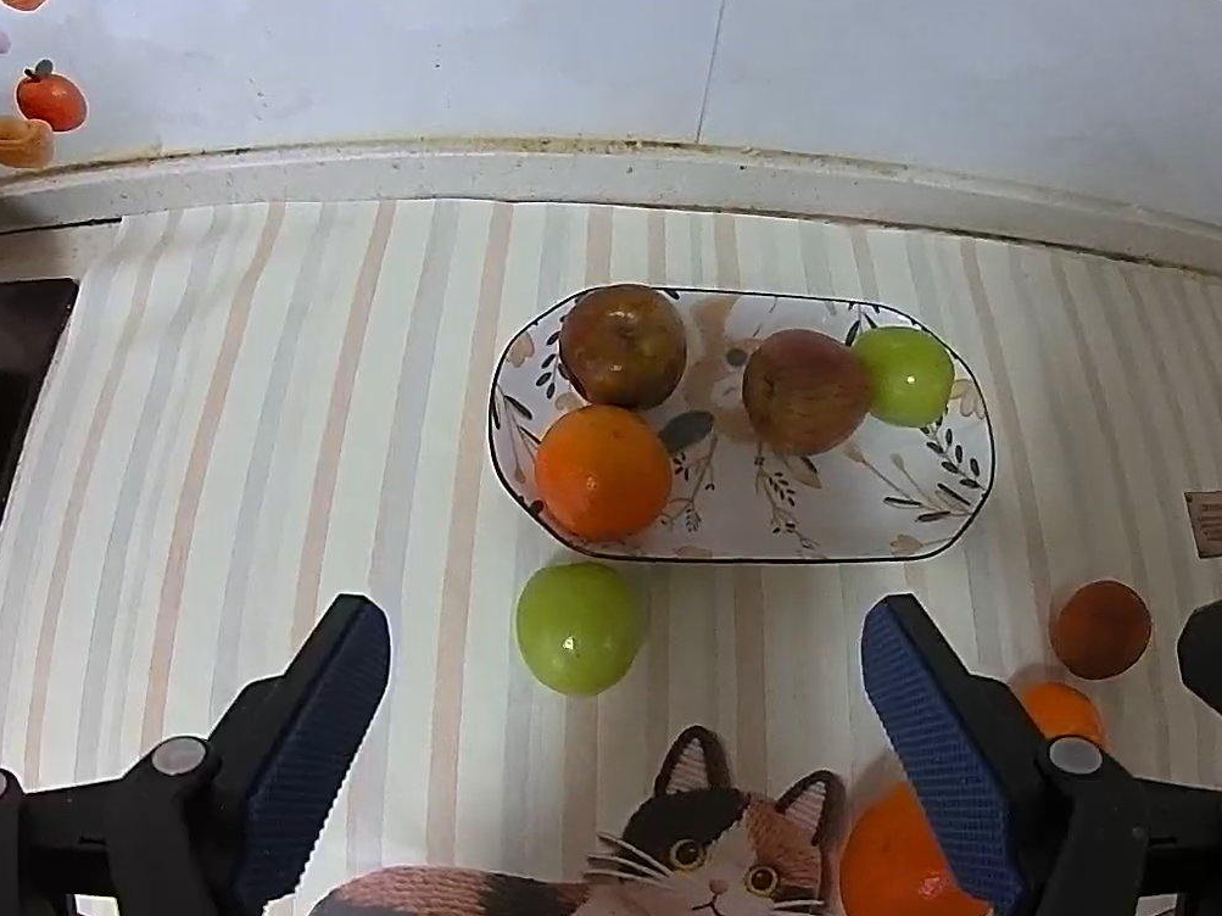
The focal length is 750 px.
Is the x-value of the green apple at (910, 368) larger than that of the orange at (600, 461) in the image?
[A] yes [B] no
[A] yes
Which border of the image, left or right, is nearer to the floral oval plate at (891, 495)?
[A] left [B] right
[B] right
If the robot grabbed the orange at (600, 461) when it meant to grab the green apple, did it err to the left or right?
[A] right [B] left
[B] left
If a crop mistakenly cut the part of the floral oval plate at (891, 495) out of the photo, which half was kept, right or left?
[A] right [B] left
[B] left
